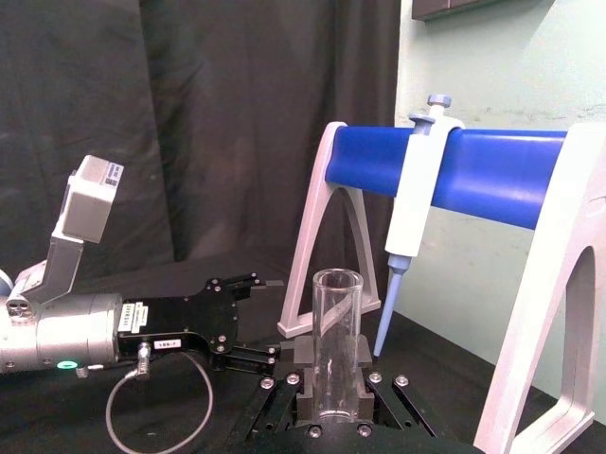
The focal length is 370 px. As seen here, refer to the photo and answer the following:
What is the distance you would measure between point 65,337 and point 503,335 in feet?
2.530

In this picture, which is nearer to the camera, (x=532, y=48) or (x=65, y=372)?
(x=65, y=372)

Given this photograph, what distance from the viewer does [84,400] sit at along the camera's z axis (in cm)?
38.8

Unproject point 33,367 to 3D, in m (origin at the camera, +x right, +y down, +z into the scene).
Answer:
(-0.204, 0.106, 0.280)

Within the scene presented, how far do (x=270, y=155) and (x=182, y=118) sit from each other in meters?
0.190

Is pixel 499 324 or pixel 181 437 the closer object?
pixel 181 437

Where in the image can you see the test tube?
(338,332)

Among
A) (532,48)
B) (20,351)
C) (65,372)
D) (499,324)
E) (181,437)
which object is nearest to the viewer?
(20,351)

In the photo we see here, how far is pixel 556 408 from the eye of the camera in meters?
0.359

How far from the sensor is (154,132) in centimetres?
66.7

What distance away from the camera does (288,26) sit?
2.358ft

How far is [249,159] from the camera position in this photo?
0.770 metres

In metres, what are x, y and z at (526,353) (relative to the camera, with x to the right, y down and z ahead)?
(0.151, 0.085, 0.249)

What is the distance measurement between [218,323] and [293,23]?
0.625 metres

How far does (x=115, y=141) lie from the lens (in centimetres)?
63.6

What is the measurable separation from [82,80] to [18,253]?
306 millimetres

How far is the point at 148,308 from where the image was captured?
0.322 metres

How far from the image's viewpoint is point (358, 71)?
78.3 centimetres
